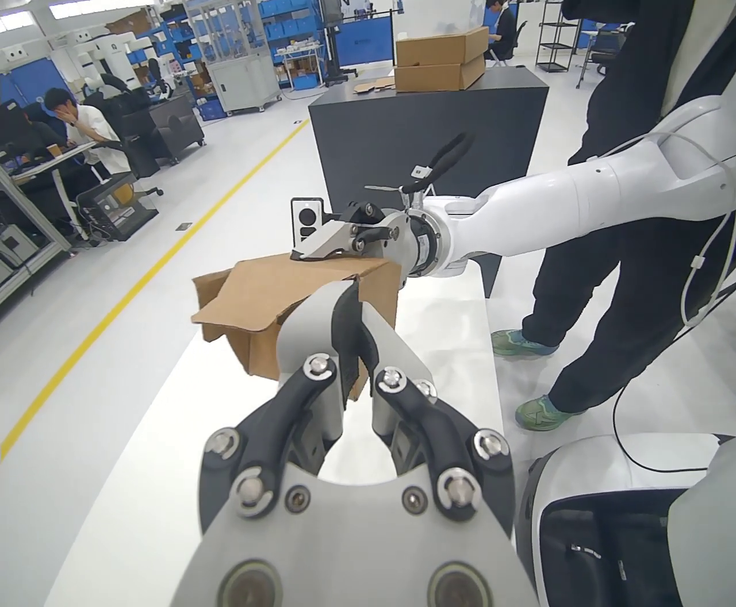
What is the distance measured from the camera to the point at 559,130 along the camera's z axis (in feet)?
8.715

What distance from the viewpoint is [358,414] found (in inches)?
16.83

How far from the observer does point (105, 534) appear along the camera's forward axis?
0.353 m

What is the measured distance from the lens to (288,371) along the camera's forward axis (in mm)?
100

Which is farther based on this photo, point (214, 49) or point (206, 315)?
point (214, 49)

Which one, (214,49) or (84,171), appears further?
(214,49)

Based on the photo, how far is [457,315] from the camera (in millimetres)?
512

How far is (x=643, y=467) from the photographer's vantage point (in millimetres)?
554

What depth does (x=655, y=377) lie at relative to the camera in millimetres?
1024

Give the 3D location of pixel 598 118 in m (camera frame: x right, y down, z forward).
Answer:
(0.456, -0.360, 0.480)

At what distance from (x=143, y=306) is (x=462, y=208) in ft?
6.676

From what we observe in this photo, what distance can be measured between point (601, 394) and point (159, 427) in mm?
1110

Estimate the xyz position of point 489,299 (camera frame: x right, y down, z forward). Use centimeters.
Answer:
(66.3, -3.7, 138.8)

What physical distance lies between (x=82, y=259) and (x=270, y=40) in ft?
16.037

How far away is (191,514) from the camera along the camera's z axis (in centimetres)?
36.6

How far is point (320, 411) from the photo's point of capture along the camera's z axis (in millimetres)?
86

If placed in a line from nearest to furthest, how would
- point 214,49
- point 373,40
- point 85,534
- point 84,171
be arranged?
point 85,534 < point 84,171 < point 214,49 < point 373,40

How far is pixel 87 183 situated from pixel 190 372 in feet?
9.559

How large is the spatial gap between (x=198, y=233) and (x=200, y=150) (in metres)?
2.489

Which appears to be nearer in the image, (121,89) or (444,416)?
(444,416)

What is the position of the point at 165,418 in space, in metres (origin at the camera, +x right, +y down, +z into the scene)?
(-0.338, 0.194, 0.464)

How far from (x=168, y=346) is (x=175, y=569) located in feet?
4.510

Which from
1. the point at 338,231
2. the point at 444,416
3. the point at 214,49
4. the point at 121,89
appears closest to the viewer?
the point at 444,416
